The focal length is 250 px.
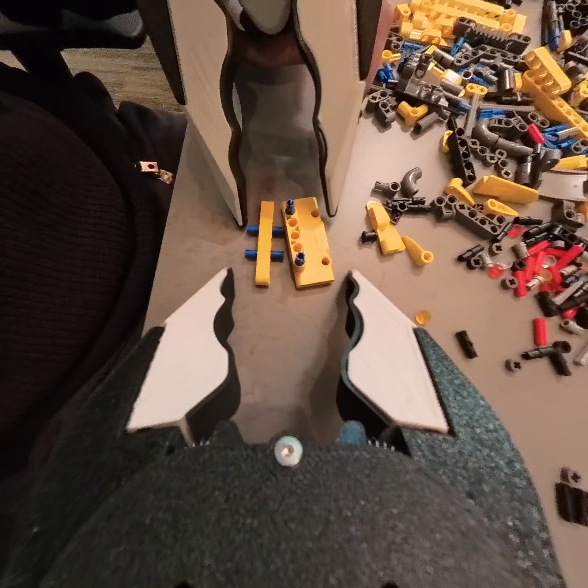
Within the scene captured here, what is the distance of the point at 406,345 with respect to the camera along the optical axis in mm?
83

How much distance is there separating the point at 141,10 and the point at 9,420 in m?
0.263

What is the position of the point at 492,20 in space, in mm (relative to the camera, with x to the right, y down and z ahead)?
(155, -213, 193)

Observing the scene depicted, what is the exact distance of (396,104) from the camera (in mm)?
176

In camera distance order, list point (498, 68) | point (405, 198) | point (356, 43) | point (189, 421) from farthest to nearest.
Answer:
point (498, 68) → point (405, 198) → point (356, 43) → point (189, 421)

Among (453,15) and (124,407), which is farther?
(453,15)

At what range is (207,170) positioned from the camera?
0.169 metres

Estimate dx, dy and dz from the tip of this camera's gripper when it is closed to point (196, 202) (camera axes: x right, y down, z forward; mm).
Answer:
(-65, -46, 11)

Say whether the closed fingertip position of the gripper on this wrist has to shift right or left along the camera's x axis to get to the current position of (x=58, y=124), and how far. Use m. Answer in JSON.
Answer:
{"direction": "left", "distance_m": 0.198}

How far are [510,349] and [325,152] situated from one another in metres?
0.157

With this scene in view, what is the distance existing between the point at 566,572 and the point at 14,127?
1.375 feet

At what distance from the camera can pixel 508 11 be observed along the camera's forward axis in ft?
0.640

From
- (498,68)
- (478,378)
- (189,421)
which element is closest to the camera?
(189,421)

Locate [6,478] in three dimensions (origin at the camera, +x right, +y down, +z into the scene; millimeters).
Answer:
(-237, 153, 204)

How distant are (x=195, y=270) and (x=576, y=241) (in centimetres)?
23.9

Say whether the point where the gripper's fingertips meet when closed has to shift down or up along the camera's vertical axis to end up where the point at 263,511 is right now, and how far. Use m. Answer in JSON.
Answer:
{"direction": "down", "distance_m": 0.053}

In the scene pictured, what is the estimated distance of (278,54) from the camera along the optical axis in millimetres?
145

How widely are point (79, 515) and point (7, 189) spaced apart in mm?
214

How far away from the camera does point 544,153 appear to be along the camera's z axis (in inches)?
6.10

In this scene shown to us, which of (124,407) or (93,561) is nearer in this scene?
(93,561)

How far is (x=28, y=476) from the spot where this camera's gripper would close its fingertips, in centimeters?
28.7

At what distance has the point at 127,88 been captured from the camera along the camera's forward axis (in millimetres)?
1050

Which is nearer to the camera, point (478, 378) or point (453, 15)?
point (478, 378)

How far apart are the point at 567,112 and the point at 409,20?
0.458 ft

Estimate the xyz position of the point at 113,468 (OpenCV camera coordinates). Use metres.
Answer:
(-0.038, 0.037, 0.053)

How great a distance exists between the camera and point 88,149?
224mm

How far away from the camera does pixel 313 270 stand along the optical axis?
14.8 centimetres
